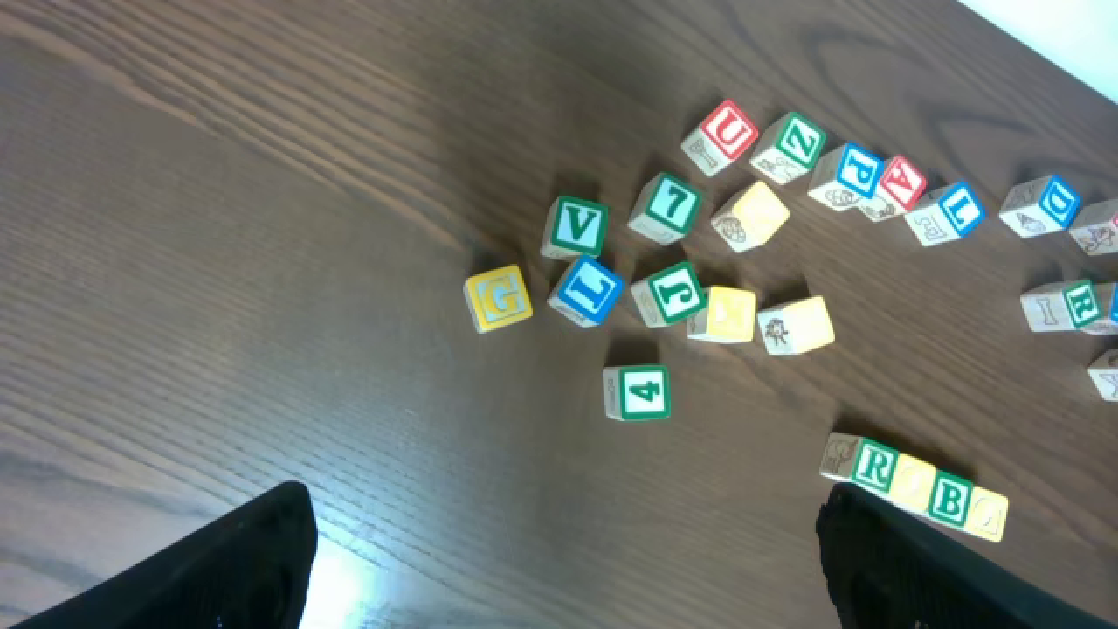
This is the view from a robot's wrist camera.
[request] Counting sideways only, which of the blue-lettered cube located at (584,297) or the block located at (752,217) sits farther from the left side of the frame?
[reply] The block
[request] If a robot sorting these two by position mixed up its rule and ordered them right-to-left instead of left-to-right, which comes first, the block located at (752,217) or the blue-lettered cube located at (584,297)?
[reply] The block
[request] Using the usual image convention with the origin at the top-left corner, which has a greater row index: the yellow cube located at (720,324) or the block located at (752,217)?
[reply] The yellow cube
